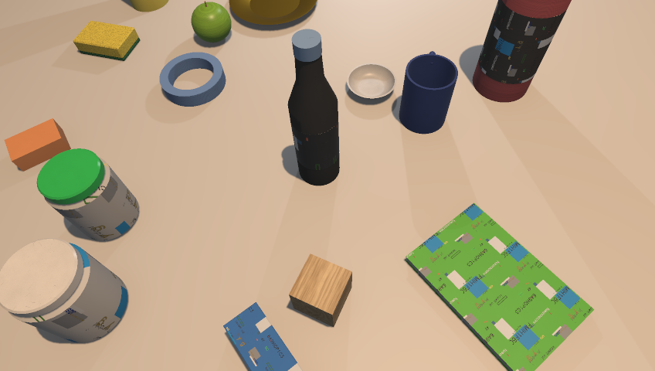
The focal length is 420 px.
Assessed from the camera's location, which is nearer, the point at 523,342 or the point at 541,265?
the point at 523,342

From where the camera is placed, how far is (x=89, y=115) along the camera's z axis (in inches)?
27.51

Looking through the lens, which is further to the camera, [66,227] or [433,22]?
[433,22]

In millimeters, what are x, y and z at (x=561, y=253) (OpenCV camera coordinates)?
(297, 86, 539)

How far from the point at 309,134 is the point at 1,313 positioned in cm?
44.2

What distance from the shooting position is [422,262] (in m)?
0.526

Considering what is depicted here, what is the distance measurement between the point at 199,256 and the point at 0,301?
0.209 m

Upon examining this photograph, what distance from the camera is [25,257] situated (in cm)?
43.6

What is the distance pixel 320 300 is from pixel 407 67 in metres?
0.342

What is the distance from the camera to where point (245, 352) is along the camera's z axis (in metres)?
0.455

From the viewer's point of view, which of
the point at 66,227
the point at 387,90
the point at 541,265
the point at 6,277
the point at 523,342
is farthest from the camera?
the point at 387,90

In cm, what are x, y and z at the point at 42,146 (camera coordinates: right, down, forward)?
(-42.5, -5.8, 63.1)

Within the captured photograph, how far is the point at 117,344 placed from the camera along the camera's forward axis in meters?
0.500

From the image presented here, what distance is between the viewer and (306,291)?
470 mm

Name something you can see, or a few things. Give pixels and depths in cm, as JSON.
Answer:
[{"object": "bowl", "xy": [371, 81], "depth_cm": 70.9}, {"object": "jar", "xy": [62, 291], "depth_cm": 41.6}, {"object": "block", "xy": [321, 290], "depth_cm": 47.0}, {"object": "book", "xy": [499, 290], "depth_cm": 50.4}]

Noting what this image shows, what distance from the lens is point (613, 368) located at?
0.465 meters

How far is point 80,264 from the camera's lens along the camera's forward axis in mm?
438

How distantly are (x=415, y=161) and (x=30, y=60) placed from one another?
720 mm
